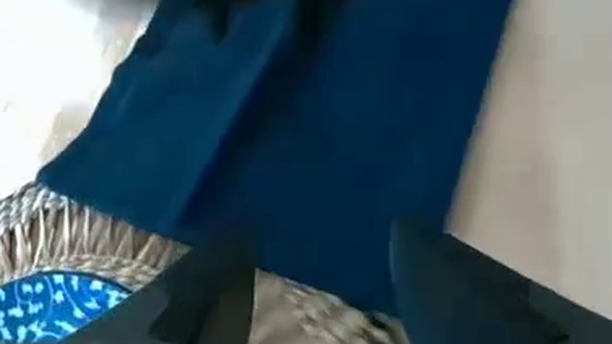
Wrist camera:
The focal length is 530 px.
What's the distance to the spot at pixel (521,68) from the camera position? About 25.8 centimetres.
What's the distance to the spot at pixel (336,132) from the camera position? About 27.4 centimetres.
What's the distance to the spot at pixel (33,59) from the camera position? About 41.0 centimetres.
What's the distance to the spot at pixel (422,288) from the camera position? About 9.1 centimetres.
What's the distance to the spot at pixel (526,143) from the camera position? About 23.9 centimetres.
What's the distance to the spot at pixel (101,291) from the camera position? About 24.3 centimetres.
